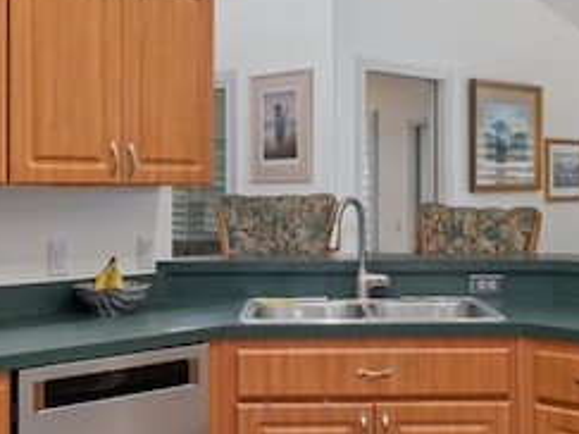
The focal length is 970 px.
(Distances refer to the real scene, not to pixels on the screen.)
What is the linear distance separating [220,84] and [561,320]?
11.7ft

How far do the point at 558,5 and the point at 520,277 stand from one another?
4.17 meters

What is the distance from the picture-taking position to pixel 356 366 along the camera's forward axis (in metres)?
2.81

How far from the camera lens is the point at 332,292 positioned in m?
3.46

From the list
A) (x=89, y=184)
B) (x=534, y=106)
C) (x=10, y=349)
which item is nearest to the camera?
(x=10, y=349)

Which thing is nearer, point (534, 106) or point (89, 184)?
point (89, 184)

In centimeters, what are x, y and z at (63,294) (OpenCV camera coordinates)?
(-74, 25, 320)

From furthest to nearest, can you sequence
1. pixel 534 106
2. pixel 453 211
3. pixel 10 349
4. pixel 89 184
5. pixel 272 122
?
1. pixel 534 106
2. pixel 272 122
3. pixel 453 211
4. pixel 89 184
5. pixel 10 349

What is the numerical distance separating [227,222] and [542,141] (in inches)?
139

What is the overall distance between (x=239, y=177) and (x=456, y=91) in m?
1.53

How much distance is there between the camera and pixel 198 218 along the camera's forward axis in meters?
6.40

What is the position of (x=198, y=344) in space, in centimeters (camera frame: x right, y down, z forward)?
(-26, 36, 277)

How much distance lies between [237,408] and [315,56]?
2.97 metres

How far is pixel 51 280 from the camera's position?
321cm

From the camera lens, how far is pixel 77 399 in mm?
2531

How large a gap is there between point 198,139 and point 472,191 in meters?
3.48

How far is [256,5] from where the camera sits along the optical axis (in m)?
5.75

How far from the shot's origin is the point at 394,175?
7.79 m

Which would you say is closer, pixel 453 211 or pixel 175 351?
pixel 175 351

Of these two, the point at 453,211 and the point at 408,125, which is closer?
the point at 453,211

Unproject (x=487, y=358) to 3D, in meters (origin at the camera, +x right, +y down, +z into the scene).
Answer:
(0.58, 0.41, 2.81)

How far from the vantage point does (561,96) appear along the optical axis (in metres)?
7.26

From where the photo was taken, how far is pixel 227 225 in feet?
13.8
